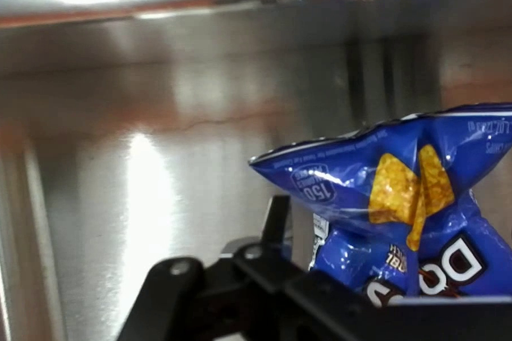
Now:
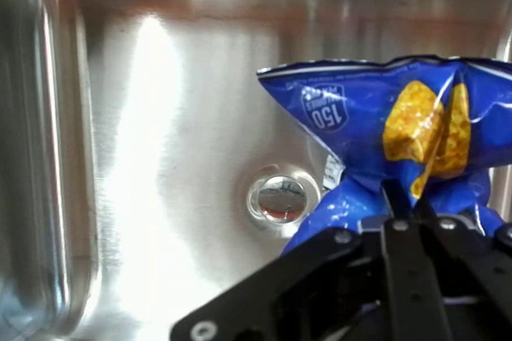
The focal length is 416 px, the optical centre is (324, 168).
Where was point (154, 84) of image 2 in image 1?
[143, 222]
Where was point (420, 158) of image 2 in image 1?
moved
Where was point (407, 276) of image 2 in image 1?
on the gripper
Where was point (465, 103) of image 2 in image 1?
moved
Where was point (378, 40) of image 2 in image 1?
hidden
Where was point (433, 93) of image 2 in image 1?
moved
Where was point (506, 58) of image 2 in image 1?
out of view
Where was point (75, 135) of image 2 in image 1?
[38, 313]
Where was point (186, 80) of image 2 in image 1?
[186, 211]
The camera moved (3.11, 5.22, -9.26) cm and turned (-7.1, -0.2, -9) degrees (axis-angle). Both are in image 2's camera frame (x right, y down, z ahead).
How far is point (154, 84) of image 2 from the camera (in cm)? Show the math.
Same point in image 1: (143, 222)
Lens distortion: small
With the camera's turn undone = (143, 222) rotated by (7.1, 0.2, 9) degrees = (143, 142)
Parallax in y = 142 - 84 = 58 px
Pixels from centre = 142 - 168 = -26 px
Depth = (focal length · move down - pixels from centre · move ahead) / parallax = (416 · 5.22 - (-26) · (-9.26)) / 58 = (2171.52 - 240.76) / 58 = 1930.76 / 58 = 33.3 cm
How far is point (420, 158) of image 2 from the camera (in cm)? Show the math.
Same point in image 1: it moved, so can't triangulate
Depth by eye ≈ 14.1 cm
